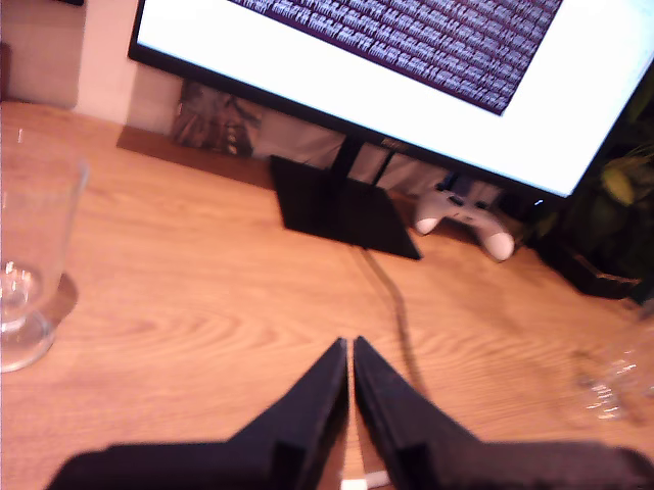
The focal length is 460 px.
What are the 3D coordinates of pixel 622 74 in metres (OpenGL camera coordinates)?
(0.329, 0.210, -0.537)

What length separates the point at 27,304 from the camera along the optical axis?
0.779 ft

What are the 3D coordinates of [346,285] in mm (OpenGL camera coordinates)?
(8, -31, -460)

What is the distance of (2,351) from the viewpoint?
0.257 metres

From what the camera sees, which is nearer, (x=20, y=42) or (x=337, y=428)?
(x=337, y=428)

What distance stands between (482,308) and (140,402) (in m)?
0.394

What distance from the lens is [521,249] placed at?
0.772 meters

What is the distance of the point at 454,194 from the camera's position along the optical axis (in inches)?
27.09

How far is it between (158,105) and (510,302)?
0.487 metres

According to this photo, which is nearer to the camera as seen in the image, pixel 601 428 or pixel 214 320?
pixel 214 320

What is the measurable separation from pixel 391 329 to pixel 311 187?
0.251 metres

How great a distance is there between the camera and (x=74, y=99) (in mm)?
508

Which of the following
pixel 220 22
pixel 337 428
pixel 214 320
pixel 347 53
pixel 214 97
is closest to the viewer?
pixel 337 428

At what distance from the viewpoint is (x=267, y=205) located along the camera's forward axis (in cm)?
52.5

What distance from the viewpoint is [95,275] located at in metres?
0.332

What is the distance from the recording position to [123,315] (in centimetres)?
31.3

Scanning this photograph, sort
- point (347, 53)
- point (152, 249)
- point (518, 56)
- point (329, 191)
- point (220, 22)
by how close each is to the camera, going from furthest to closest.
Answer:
1. point (329, 191)
2. point (518, 56)
3. point (347, 53)
4. point (220, 22)
5. point (152, 249)

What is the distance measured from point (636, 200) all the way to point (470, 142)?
277mm

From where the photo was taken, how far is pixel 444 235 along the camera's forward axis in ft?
2.232

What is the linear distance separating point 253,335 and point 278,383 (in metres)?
0.046

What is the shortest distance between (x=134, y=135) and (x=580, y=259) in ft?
2.131

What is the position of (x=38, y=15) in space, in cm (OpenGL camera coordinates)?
(-29.5, 23.5, -45.2)
